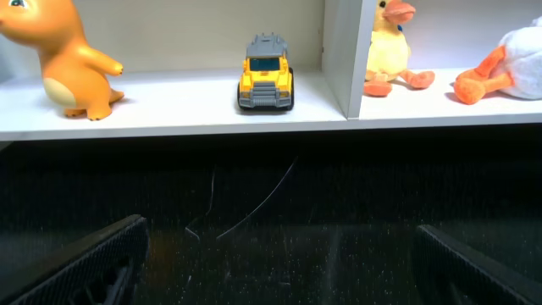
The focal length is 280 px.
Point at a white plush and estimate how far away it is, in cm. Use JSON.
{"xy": [522, 41], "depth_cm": 28.8}
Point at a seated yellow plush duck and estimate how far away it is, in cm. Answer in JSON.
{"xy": [390, 49], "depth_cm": 32.9}
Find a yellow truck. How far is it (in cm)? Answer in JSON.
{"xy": [266, 84], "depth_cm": 28.1}
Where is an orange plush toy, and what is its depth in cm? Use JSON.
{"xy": [40, 22], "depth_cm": 25.6}
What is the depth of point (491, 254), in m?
0.254
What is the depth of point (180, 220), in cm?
31.0
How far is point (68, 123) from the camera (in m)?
0.313
